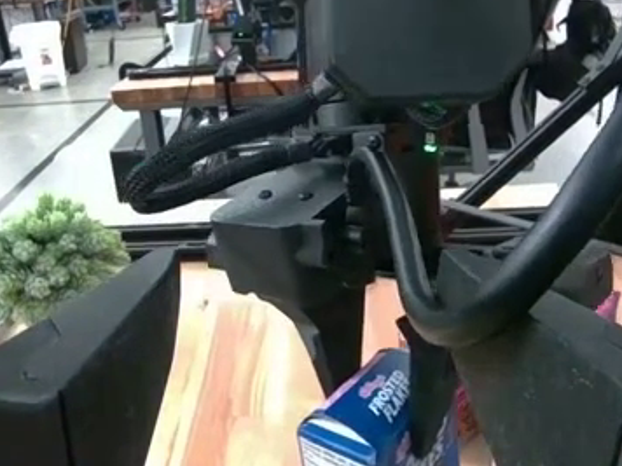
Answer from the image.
How far do I need to slide sideways to line up with the blue cereal box at (353, 435)?
A. left by 1.0 in
B. right by 1.0 in

B. right by 1.0 in

How far does the hand have to reach forward to get level with the blue cereal box at (353, 435)?
A. 3.3 in
B. 6.0 in

A. 3.3 in

As viewed from the wrist camera, by how much is the blue cereal box at (353, 435) above or below the gripper's line?
A. up by 4.8 in
B. down by 4.8 in

B. down by 4.8 in

